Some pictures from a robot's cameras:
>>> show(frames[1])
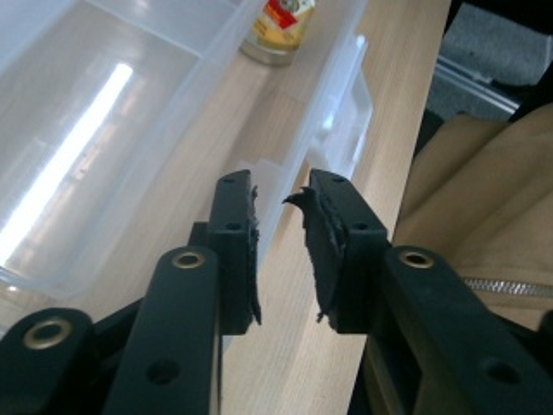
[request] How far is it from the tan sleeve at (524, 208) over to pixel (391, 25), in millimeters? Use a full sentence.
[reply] The actual distance between the tan sleeve at (524, 208) and pixel (391, 25) is close to 199 mm.
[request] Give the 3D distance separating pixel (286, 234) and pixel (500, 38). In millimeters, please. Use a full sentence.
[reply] Taking depth into account, pixel (286, 234) and pixel (500, 38) are 1526 mm apart.
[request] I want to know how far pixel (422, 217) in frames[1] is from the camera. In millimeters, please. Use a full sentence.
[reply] The distance from the camera to pixel (422, 217) in frames[1] comes out to 317 mm.
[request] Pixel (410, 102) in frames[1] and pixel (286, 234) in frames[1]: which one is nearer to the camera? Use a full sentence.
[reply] The nearer to the camera, of pixel (410, 102) in frames[1] and pixel (286, 234) in frames[1], is pixel (286, 234) in frames[1].
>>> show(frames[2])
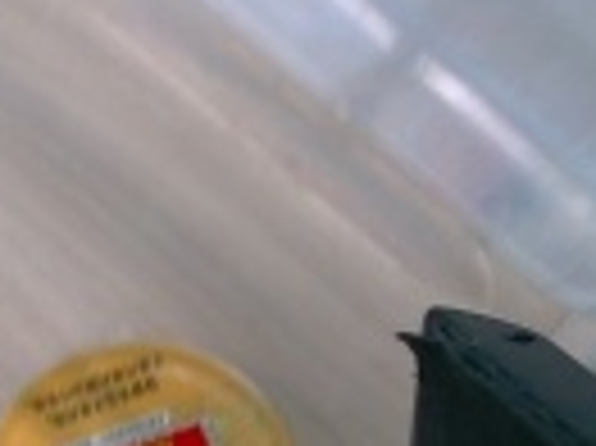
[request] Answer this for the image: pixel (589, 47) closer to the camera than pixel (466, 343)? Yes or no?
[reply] No
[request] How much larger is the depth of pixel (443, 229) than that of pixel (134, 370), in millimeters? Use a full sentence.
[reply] Relative to pixel (134, 370), pixel (443, 229) is further back by 41 mm.
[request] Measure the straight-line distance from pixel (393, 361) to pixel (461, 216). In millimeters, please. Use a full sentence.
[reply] Measured point to point, pixel (393, 361) and pixel (461, 216) are 38 mm apart.
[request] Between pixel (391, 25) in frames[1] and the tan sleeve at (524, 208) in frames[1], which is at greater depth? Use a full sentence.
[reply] Of the pair pixel (391, 25) in frames[1] and the tan sleeve at (524, 208) in frames[1], the one farther out is pixel (391, 25) in frames[1].
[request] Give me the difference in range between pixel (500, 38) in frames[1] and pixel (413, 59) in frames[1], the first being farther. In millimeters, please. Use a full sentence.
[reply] Compared with pixel (413, 59) in frames[1], pixel (500, 38) in frames[1] is farther from the lens by 1055 mm.
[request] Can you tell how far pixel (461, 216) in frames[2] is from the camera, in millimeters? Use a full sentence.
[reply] The camera is separated from pixel (461, 216) in frames[2] by 245 mm.
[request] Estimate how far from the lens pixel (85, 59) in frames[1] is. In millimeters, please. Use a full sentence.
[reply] Looking through the camera, pixel (85, 59) in frames[1] is about 259 mm away.
